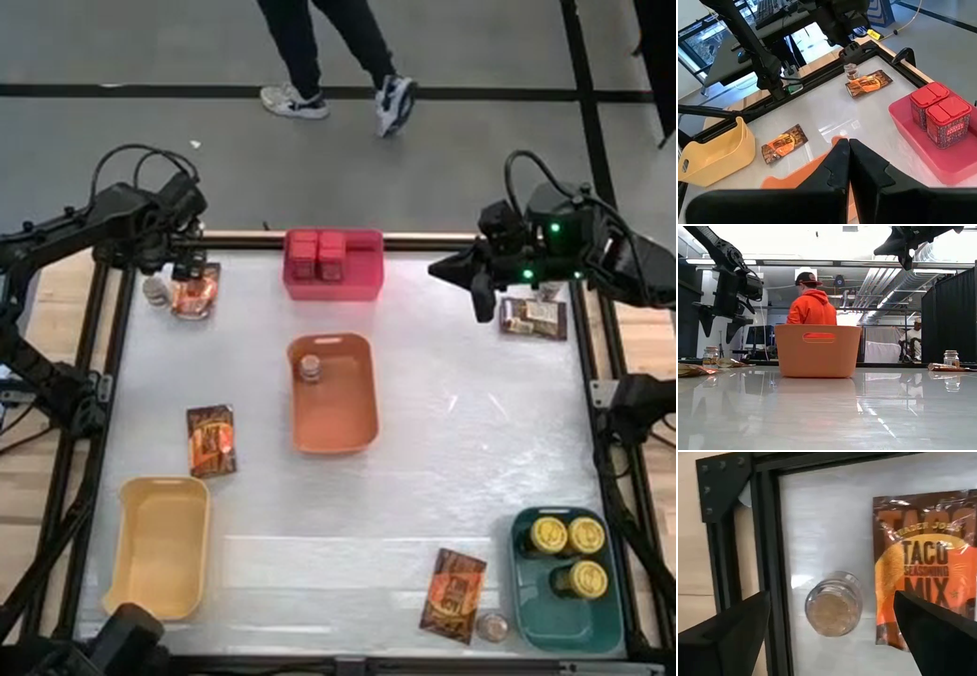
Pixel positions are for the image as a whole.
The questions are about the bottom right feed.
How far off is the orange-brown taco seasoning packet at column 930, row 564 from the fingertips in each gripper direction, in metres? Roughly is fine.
0.08 m right, 0.00 m up, 0.05 m forward

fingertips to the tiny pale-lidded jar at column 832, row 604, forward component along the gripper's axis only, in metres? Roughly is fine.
0.02 m

